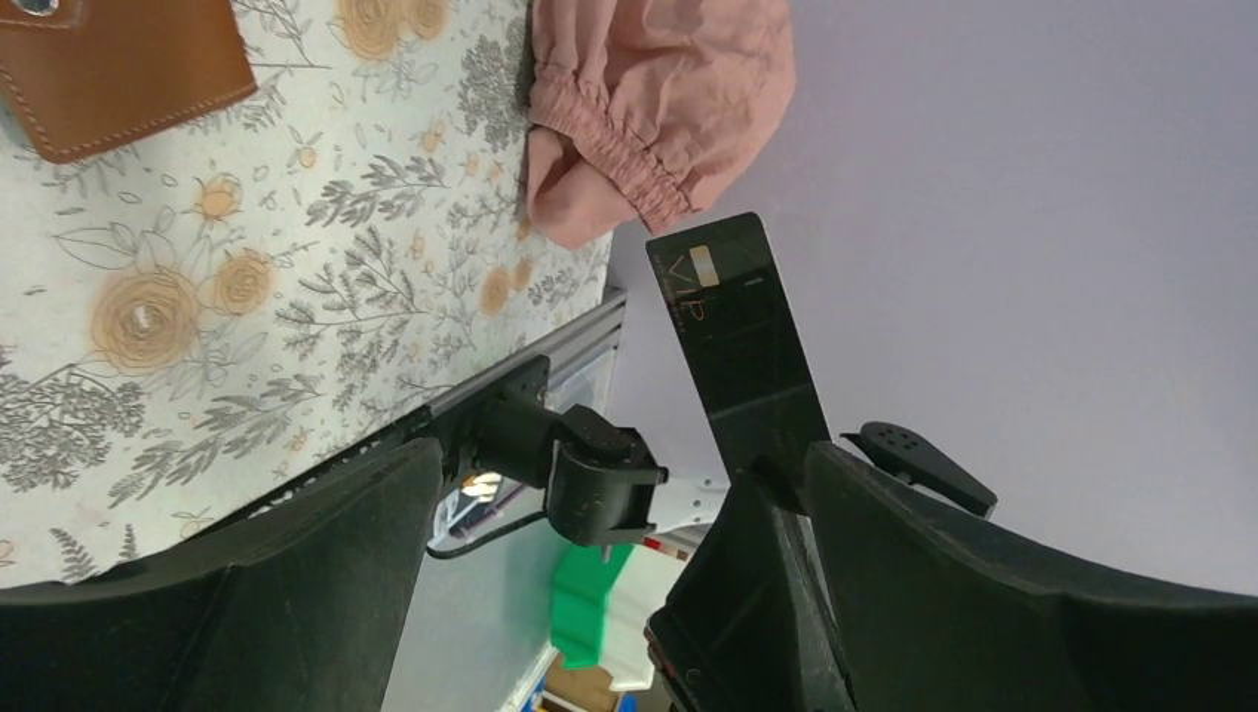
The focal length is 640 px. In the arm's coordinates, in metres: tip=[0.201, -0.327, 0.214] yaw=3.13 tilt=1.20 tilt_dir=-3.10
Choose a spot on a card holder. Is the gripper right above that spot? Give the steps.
Card holder: at (119, 67)
Where the gripper would land: (21, 250)
Offset right in the image ~ 0.049 m
Offset up in the image ~ 0.041 m
Image right, in the arm's axes = (cos(yaw), sin(yaw)) = (cos(3.13), sin(3.13)) = (-1.000, 0.012)
Image up, in the arm's axes = (-sin(yaw), cos(yaw)) = (-0.012, -1.000)
Move = offset right * image right + offset up * image up = 0.049 * (-1.000, 0.012) + 0.041 * (-0.012, -1.000) = (-0.049, -0.040) m
Target = tip + move = (0.201, -0.327) + (-0.049, -0.040) = (0.152, -0.367) m
Length of the move = sqrt((-0.049)**2 + (-0.040)**2) = 0.063 m
Lined up (within 0.02 m)? 0.063 >= 0.02, so no
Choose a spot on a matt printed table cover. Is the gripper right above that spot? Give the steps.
Matt printed table cover: at (281, 267)
Where the gripper would land: (21, 250)
Offset right in the image ~ 0.077 m
Offset up in the image ~ -0.063 m
Image right, in the arm's axes = (cos(yaw), sin(yaw)) = (cos(3.13), sin(3.13)) = (-1.000, 0.012)
Image up, in the arm's axes = (-sin(yaw), cos(yaw)) = (-0.012, -1.000)
Move = offset right * image right + offset up * image up = 0.077 * (-1.000, 0.012) + (-0.063) * (-0.012, -1.000) = (-0.076, 0.064) m
Target = tip + move = (0.201, -0.327) + (-0.076, 0.064) = (0.125, -0.263) m
Length of the move = sqrt((-0.076)**2 + 0.064**2) = 0.099 m
Lined up (within 0.02 m)? 0.099 >= 0.02, so no
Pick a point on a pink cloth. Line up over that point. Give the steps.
Pink cloth: at (666, 73)
Where the gripper would land: (21, 250)
Offset right in the image ~ 0.362 m
Offset up in the image ~ -0.071 m, ignoring height (the point only appears above the landing spot because of the viewpoint)
Image right, in the arm's axes = (cos(yaw), sin(yaw)) = (cos(3.13), sin(3.13)) = (-1.000, 0.012)
Image up, in the arm's axes = (-sin(yaw), cos(yaw)) = (-0.012, -1.000)
Move = offset right * image right + offset up * image up = 0.362 * (-1.000, 0.012) + (-0.071) * (-0.012, -1.000) = (-0.361, 0.075) m
Target = tip + move = (0.201, -0.327) + (-0.361, 0.075) = (-0.160, -0.252) m
Length of the move = sqrt((-0.361)**2 + 0.075**2) = 0.369 m
Lined up to begin with (within 0.02 m)? 0.369 >= 0.02, so no
